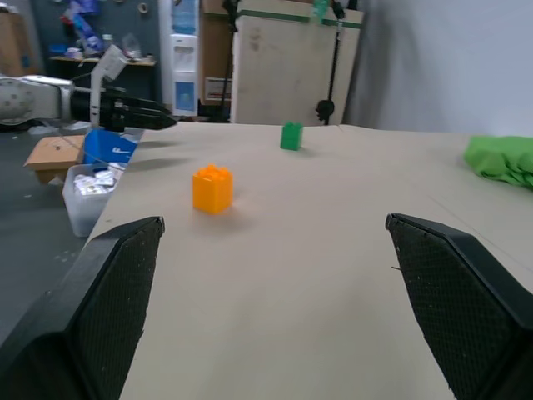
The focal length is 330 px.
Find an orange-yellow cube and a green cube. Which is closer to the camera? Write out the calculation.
Orange-yellow cube: pixel (211, 181), depth: about 33.8 cm
Green cube: pixel (291, 135), depth: about 57.0 cm
Compare the depths: 33.8 < 57.0
Closer: orange-yellow cube
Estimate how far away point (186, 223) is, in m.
0.332
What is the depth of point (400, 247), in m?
0.096
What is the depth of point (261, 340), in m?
0.212
